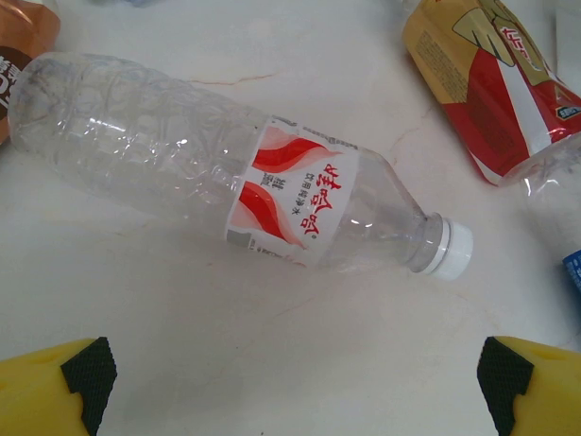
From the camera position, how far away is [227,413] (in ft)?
0.569

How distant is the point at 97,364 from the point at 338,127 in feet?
0.702

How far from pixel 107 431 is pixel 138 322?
0.048 m

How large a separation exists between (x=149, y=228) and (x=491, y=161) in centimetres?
21.8

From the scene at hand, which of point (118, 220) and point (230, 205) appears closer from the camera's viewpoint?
point (230, 205)

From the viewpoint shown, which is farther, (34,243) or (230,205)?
(34,243)

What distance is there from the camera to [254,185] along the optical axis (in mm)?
159

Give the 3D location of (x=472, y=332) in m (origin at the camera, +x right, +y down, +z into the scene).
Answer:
(0.106, 0.066, 0.215)

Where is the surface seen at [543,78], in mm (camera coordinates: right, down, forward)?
(154, -85, 224)

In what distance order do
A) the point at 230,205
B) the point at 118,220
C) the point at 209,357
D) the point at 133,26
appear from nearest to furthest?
the point at 230,205 < the point at 209,357 < the point at 118,220 < the point at 133,26

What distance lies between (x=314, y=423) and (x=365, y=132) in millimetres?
185

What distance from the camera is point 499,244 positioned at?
244 mm

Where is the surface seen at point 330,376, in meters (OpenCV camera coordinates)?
(0.020, 0.081, 0.189)

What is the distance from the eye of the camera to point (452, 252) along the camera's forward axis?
0.599ft

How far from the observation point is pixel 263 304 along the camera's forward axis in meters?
0.199

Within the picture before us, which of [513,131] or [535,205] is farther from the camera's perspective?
[535,205]

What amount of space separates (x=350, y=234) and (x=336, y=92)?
149mm

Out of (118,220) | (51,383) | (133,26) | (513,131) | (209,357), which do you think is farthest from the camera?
(133,26)

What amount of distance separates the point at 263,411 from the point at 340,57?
0.252m

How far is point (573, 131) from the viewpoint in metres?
0.211

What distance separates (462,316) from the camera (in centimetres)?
21.8

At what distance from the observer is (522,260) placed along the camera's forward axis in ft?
0.796

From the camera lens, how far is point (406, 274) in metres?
0.222
